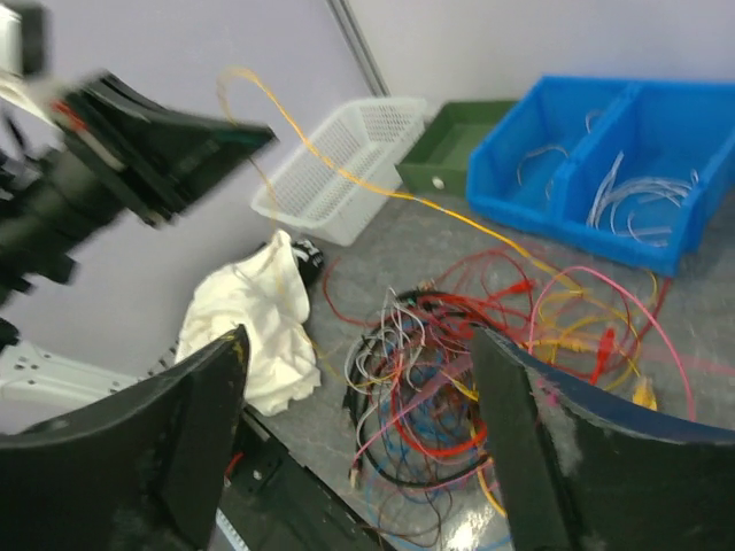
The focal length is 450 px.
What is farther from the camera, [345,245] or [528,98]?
[345,245]

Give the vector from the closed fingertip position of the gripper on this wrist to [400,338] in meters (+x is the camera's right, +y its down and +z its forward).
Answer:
(0.052, 0.068, 0.502)

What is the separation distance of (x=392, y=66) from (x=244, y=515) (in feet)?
2.98

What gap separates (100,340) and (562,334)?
77.7 cm

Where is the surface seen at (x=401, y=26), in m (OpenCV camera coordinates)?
(0.071, -0.496, 0.885)

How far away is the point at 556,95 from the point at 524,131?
0.08 metres

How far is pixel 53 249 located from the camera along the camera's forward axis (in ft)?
1.04

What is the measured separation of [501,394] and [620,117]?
0.62 metres

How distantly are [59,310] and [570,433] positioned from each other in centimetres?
87.7

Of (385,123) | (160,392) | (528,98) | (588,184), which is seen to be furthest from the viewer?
(385,123)

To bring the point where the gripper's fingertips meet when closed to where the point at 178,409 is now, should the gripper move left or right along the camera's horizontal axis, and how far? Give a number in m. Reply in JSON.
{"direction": "left", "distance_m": 0.036}

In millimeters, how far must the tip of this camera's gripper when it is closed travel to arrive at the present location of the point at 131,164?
225

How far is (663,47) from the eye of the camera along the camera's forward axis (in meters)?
0.62

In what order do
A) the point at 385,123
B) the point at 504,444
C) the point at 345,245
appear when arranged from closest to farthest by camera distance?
the point at 504,444 → the point at 345,245 → the point at 385,123

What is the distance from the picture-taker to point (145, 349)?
0.88 m

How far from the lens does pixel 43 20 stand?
0.27 metres

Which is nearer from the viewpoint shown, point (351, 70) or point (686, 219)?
point (686, 219)

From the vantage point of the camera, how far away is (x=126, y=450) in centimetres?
7.1

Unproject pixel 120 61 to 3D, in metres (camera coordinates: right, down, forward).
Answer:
(-0.393, -0.345, 0.712)

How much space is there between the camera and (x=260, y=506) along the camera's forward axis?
599mm

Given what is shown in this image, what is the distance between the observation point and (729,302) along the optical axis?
0.50 metres

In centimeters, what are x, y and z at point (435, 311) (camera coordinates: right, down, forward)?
(10.2, 5.1, 65.2)

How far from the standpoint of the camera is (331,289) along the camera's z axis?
806mm

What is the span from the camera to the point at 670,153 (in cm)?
64.9

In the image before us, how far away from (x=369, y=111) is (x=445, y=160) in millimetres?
224

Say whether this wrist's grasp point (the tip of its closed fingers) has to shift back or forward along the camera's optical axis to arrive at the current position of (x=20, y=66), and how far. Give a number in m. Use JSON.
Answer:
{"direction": "forward", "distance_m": 0.110}
